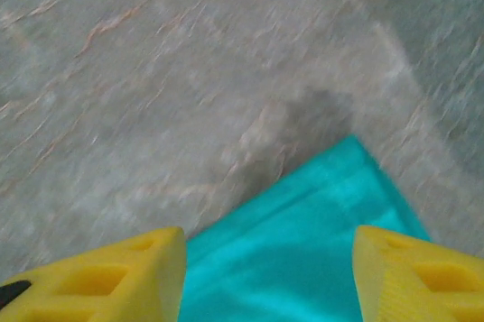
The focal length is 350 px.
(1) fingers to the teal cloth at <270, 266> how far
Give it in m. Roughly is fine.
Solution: 0.07
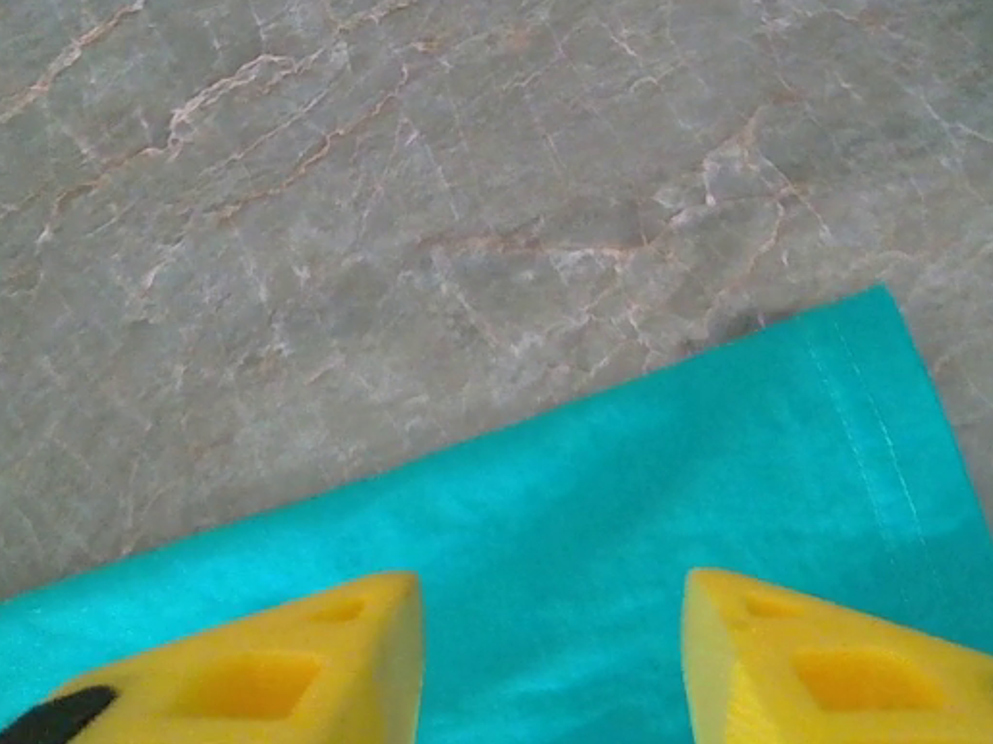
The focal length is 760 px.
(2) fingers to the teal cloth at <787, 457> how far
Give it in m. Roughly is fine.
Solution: 0.08
